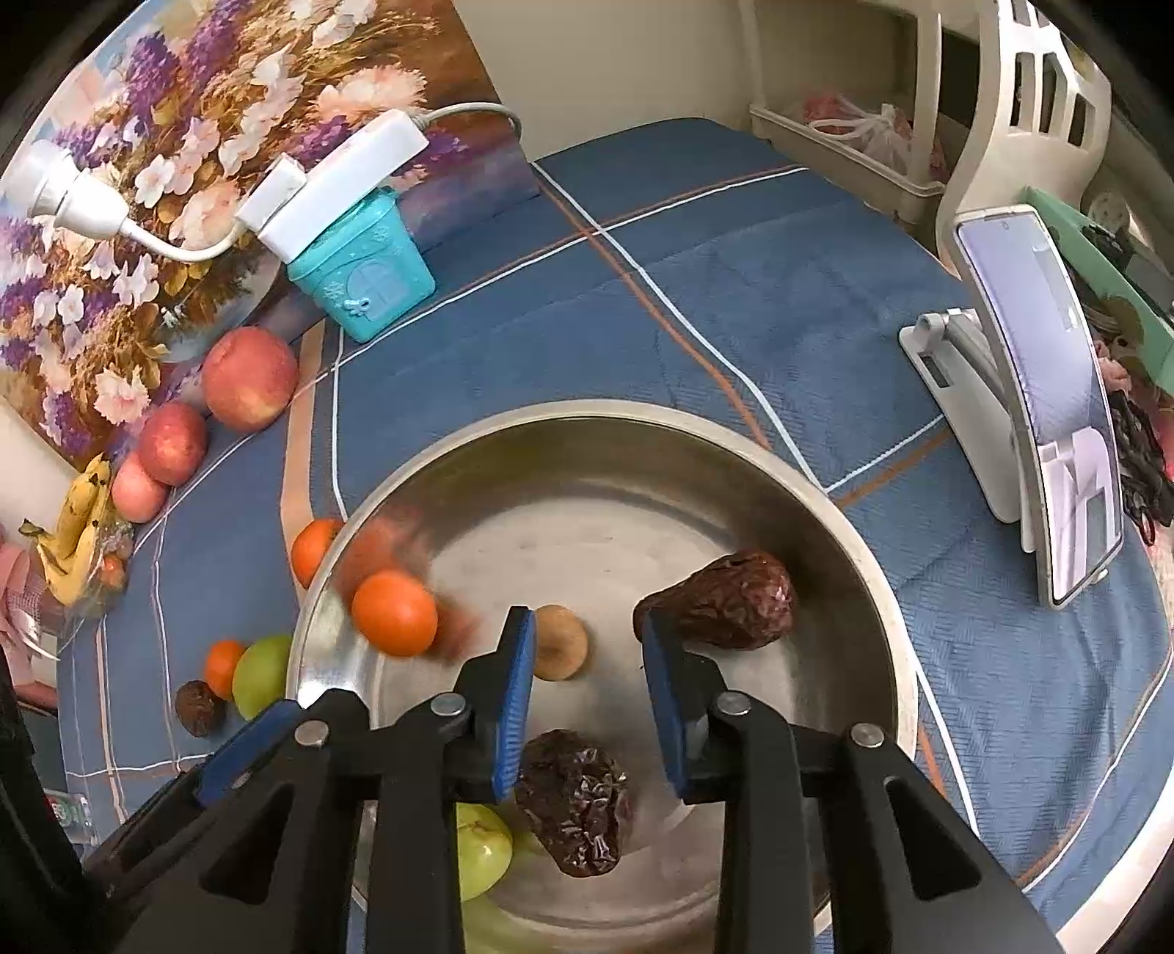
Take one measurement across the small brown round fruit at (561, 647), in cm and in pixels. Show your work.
True size ~ 2.8 cm
Endpoints: (561, 680), (562, 606)
Size in pixels = sqrt((562 - 561)**2 + (680 - 606)**2) = 74 px
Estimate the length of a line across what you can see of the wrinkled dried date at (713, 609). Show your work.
True size ~ 2.6 cm
Endpoints: (713, 561), (713, 644)
Size in pixels = 644 - 561 = 83 px
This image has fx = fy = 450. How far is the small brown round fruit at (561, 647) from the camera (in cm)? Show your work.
Depth = focal length * true size / size in pixels = 450 * 2.8 / 74 = 17.0 cm
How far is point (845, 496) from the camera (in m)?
0.157
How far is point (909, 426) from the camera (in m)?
0.161
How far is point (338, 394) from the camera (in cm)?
25.1
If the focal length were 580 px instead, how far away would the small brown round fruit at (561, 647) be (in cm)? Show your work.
Depth = focal length * true size / size in pixels = 580 * 2.8 / 74 = 21.9 cm
